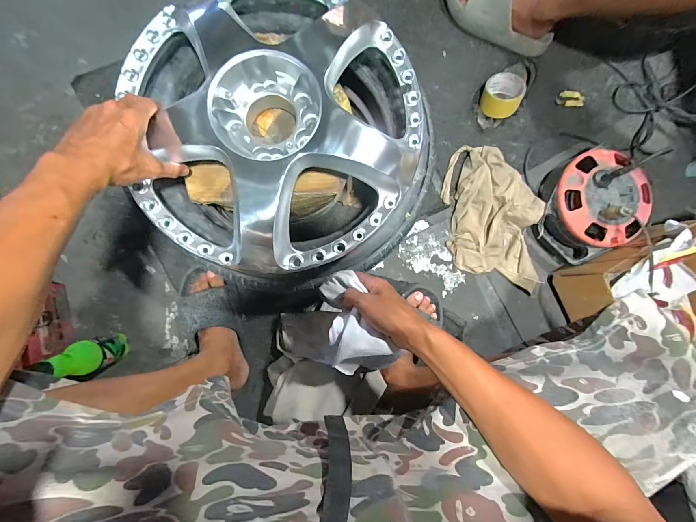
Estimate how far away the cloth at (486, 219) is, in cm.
70.0
